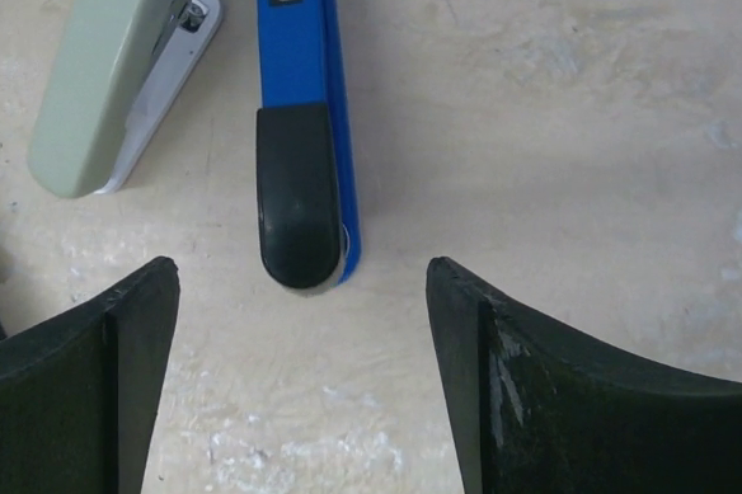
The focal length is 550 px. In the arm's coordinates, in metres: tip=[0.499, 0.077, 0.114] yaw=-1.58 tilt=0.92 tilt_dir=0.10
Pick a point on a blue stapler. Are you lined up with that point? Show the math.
Blue stapler: at (306, 183)
Where the gripper would land if lowered vertically: (317, 258)
Error right in the image ≈ -0.003 m
Error up in the image ≈ 0.025 m
Image right, in the arm's axes = (cos(yaw), sin(yaw)) = (cos(-1.58), sin(-1.58)) = (-0.009, -1.000)
Image up, in the arm's axes = (-sin(yaw), cos(yaw)) = (1.000, -0.009)
Move = error right × image right + error up × image up = -0.003 × (-0.009, -1.000) + 0.025 × (1.000, -0.009) = (0.025, 0.003) m
New position = tip + move = (0.499, 0.077) + (0.025, 0.003) = (0.524, 0.080) m
Length of the move = √(0.025² + 0.003²) = 0.025 m
Lined up (within 0.02 m)? 0.025 ≥ 0.02, so no
